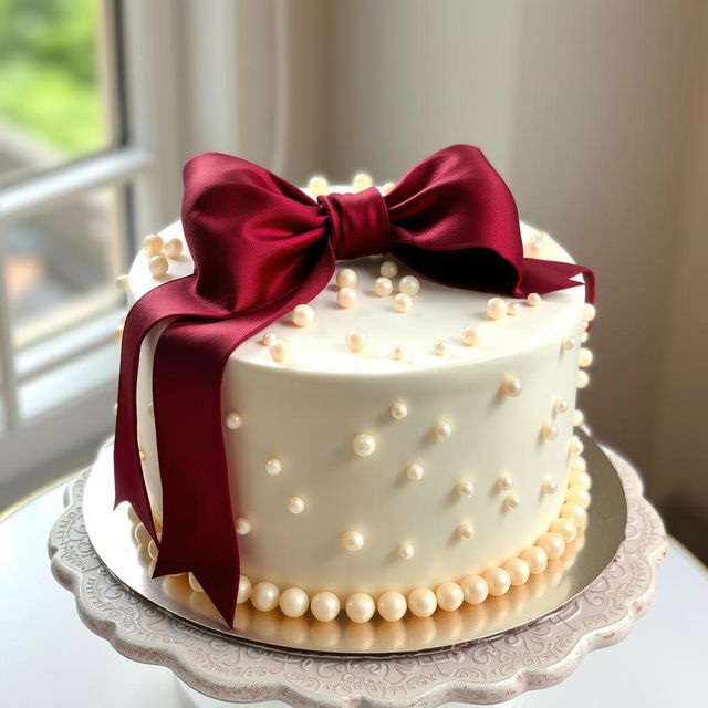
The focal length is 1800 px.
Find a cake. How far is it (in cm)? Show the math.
Position in the image: (385, 435)
Edge pixels: (116, 471), (574, 408)
Span in pixels = √((574 - 116)² + (471 - 408)²) = 462 px
Real span ≈ 19.9 cm
Depth = focal length × real span / span in pixels = 1800 × 19.9 / 462 = 77.5 cm
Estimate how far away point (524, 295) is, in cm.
80.7
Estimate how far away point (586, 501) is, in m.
0.862
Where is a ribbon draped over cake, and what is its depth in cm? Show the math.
Position in the image: (267, 284)
Edge pixels: (117, 477), (466, 145)
Span in pixels = √((466 - 117)² + (477 - 145)²) = 482 px
Real span ≈ 21.1 cm
Depth = focal length × real span / span in pixels = 1800 × 21.1 / 482 = 78.8 cm
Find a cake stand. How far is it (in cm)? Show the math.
Position in the image: (368, 676)
Edge pixels: (90, 627), (630, 627)
Span in pixels = 630 - 90 = 540 px
Real span ≈ 23.3 cm
Depth = focal length × real span / span in pixels = 1800 × 23.3 / 540 = 77.7 cm
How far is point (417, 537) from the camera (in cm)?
77.9
